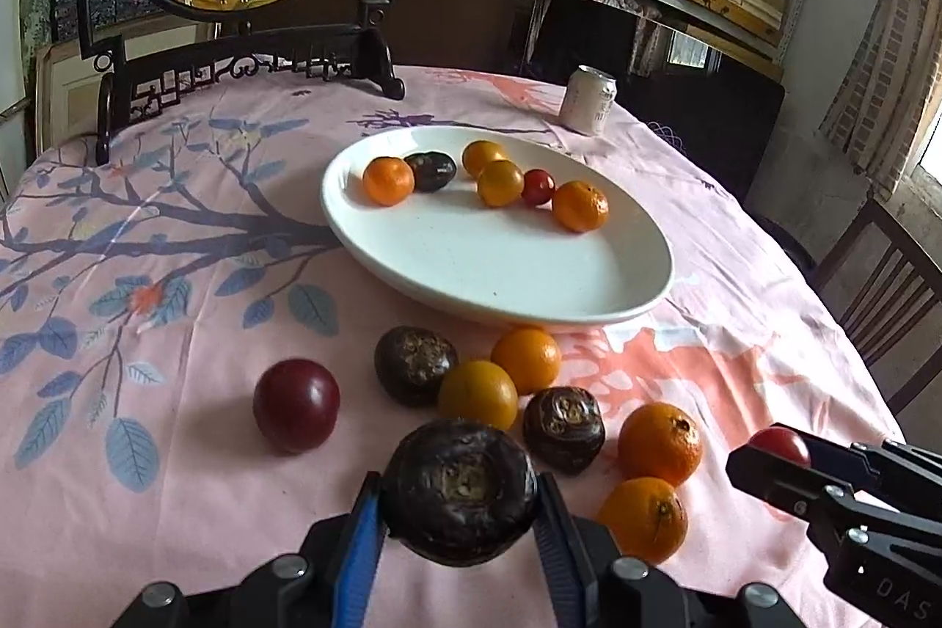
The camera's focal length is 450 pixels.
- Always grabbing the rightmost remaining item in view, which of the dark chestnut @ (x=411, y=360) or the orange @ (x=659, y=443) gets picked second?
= the dark chestnut
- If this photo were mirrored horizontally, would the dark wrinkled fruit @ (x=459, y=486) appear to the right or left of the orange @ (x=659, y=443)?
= right
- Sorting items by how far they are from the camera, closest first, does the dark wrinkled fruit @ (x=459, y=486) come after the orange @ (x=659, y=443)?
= no
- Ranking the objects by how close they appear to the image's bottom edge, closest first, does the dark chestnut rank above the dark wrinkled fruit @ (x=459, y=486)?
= no
